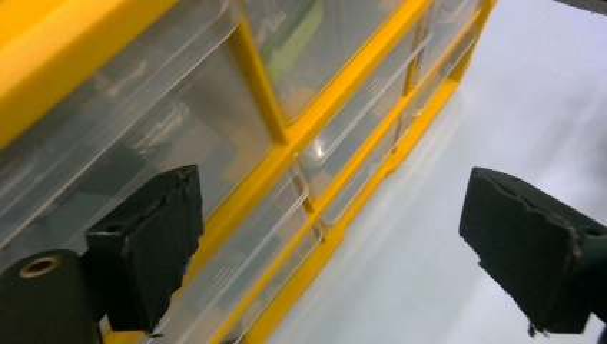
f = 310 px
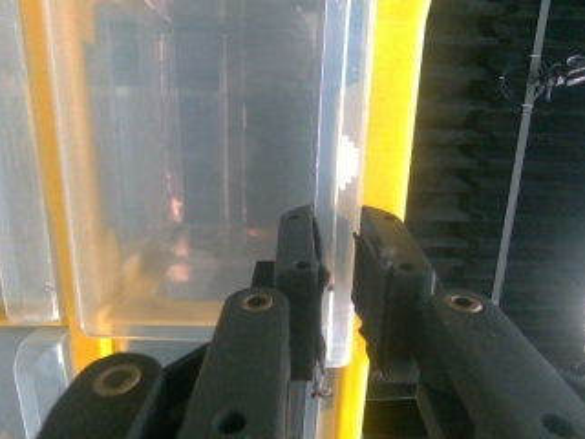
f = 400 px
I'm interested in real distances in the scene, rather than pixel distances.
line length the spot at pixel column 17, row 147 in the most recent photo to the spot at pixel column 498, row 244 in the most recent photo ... 222.5 centimeters
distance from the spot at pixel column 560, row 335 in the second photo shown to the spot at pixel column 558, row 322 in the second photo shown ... 10.4 centimeters
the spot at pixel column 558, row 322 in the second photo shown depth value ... 217.9 centimeters
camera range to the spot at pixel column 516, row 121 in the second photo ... 186.0 centimeters
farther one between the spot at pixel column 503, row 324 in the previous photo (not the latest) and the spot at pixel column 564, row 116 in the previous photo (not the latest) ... the spot at pixel column 564, row 116 in the previous photo (not the latest)
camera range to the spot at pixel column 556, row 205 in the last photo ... 201.4 centimeters
